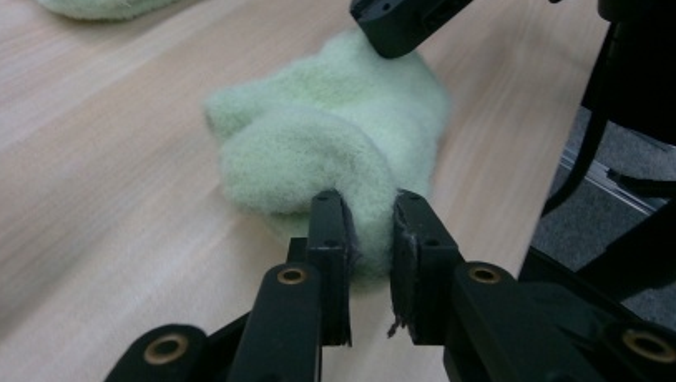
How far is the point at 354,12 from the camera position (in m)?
0.13

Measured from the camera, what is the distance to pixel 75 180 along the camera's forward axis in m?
0.13

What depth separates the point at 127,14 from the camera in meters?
0.17

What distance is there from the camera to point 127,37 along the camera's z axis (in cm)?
17.2

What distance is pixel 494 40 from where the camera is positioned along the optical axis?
0.23 metres

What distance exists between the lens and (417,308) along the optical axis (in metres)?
0.07

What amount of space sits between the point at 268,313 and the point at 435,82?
13.9 cm

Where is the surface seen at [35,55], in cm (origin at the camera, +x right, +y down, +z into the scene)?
(-13.2, -5.9, 15.7)

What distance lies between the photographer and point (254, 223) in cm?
13.9

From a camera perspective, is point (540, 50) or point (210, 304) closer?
point (210, 304)

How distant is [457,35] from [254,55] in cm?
12.8

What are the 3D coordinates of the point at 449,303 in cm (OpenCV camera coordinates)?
(2.2, 2.2, 7.2)

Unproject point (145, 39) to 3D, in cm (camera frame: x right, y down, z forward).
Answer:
(-9.3, -7.4, 17.4)

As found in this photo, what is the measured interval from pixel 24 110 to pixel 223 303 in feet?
0.37

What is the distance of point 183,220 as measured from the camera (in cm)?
13.4

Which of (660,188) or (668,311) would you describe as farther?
(660,188)

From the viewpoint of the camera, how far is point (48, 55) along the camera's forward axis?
158 mm

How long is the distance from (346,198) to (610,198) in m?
1.22

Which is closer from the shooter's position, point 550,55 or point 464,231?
point 464,231

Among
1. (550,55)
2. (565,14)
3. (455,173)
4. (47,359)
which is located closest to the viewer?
(47,359)

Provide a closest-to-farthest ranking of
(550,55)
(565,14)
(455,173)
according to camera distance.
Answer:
(455,173)
(550,55)
(565,14)

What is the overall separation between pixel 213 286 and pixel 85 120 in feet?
0.29

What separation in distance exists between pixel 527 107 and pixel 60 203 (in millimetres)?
229
